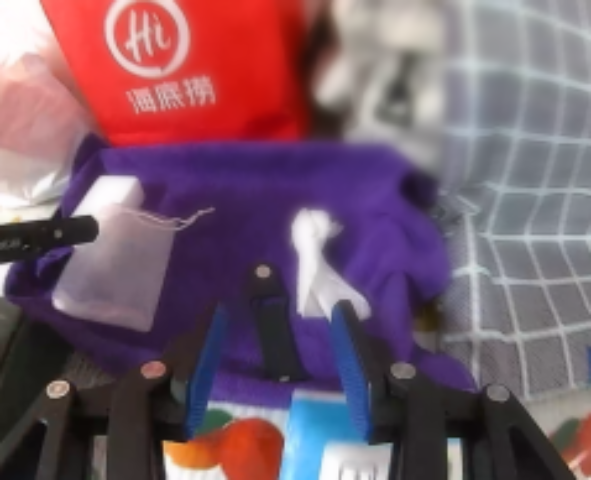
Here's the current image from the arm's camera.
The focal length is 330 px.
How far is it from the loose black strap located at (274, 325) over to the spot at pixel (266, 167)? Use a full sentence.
From the loose black strap located at (274, 325) to the spot at pixel (266, 167) it is 0.146 m.
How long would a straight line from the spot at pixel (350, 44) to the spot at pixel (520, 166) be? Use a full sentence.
distance from the spot at pixel (350, 44) to the spot at pixel (520, 166) is roughly 0.160 m
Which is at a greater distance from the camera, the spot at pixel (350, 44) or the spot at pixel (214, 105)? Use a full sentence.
Of the two, the spot at pixel (350, 44) and the spot at pixel (214, 105), the farther is the spot at pixel (214, 105).
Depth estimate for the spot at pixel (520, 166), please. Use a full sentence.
Measured from the camera, the spot at pixel (520, 166) is 0.185 m away.
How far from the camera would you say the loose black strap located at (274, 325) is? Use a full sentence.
Seen from the camera, the loose black strap located at (274, 325) lies at a depth of 0.213 m.
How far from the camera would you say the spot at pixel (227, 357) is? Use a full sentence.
The spot at pixel (227, 357) is at a depth of 0.203 m.
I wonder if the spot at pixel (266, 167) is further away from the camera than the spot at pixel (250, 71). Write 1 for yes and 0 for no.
1
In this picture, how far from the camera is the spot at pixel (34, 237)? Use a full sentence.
The spot at pixel (34, 237) is at a depth of 0.128 m.
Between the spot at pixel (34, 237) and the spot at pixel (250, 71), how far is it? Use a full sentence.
Measured in 3D, the distance from the spot at pixel (250, 71) to the spot at pixel (34, 237) is 0.201 m.
